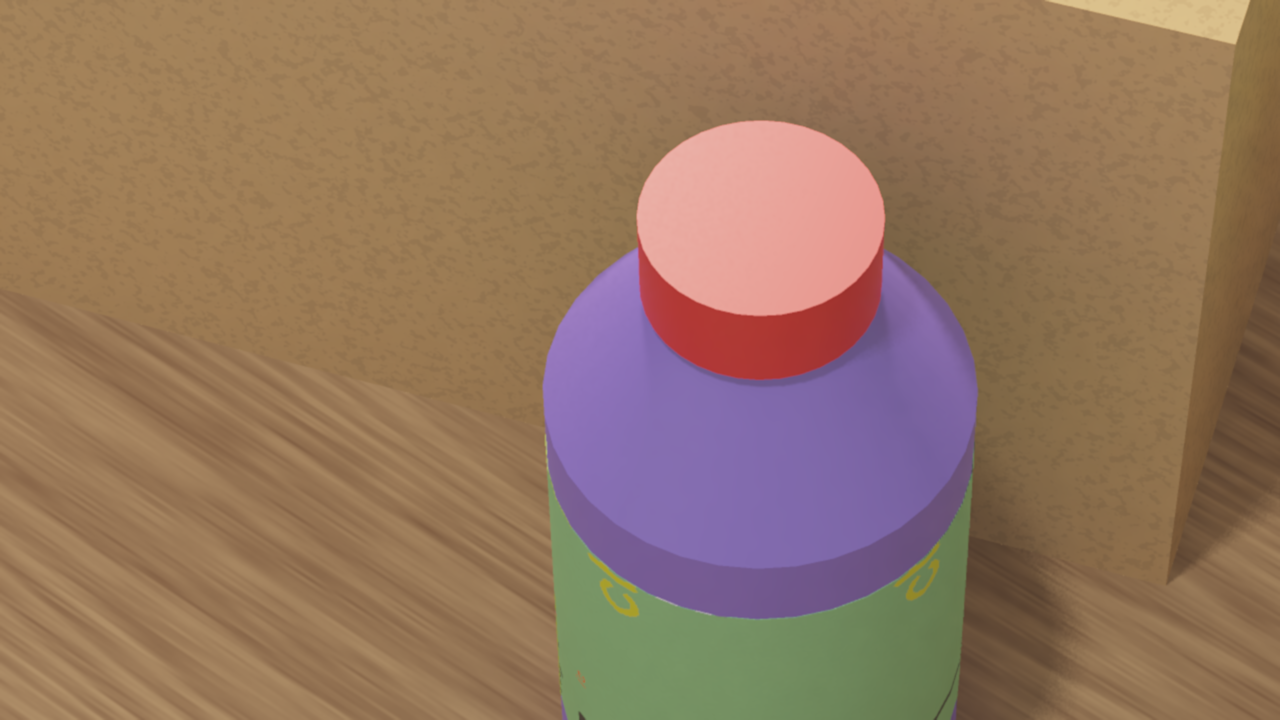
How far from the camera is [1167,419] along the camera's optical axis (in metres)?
0.647

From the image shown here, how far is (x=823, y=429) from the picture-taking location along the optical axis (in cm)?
58.0

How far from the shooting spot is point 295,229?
2.223ft

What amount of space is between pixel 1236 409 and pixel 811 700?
114 millimetres

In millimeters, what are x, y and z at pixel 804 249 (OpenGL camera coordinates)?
(20, 13, -570)

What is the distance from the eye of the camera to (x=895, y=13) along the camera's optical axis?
59.8cm

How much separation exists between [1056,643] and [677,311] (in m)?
0.125

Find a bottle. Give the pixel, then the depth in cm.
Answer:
[759,452], 58.0 cm

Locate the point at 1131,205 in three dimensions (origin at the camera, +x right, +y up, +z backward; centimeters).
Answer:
(6.4, 2.0, -61.3)

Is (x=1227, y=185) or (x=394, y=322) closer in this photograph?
(x=1227, y=185)

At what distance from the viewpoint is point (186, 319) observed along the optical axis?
70.5cm

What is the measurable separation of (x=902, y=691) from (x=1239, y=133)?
0.085 metres

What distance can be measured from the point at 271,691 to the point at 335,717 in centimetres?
1.0

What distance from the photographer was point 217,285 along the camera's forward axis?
2.281ft

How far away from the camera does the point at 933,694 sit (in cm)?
63.2

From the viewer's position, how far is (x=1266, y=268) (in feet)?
2.337

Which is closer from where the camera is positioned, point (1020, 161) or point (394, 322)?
point (1020, 161)

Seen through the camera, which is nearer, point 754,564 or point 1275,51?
point 754,564
